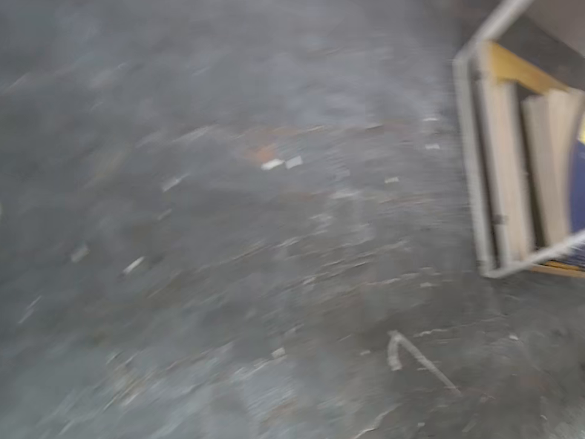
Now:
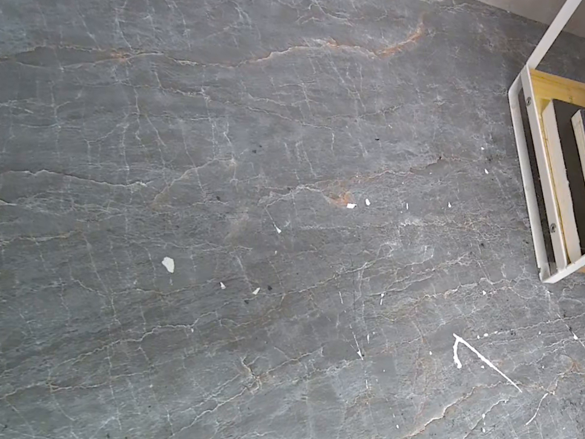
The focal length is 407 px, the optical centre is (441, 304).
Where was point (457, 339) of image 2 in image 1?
[395, 337]
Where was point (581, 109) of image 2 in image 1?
[534, 94]
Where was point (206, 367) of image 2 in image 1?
[50, 369]
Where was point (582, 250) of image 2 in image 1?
[533, 247]
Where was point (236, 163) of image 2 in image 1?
[107, 81]
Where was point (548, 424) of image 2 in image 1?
[485, 430]
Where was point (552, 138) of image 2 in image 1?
[506, 122]
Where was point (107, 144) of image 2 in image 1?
out of view
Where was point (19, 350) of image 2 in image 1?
out of view
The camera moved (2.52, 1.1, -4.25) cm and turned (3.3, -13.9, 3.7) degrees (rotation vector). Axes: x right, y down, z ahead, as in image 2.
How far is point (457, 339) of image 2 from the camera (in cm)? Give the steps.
In image 1: (395, 337)
Lens distortion: small
With the camera's turn undone = (395, 337) rotated by (-3.3, 13.9, -3.7) degrees = (497, 361)
Parallax in x = 497 - 457 = 40 px
Pixels from centre = 497 - 441 = 56 px
Depth = (focal length · move right - pixels from centre · move ahead) / parallax = (407 · 2.52 - 56 · (-4.25)) / 40 = (1025.64 - (-238)) / 40 = 1263.64 / 40 = 31.6 cm
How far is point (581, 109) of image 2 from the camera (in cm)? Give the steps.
In image 1: (534, 94)
Lens distortion: small, but non-square pixels can throw off triangulation
Depth ≈ 37.7 cm
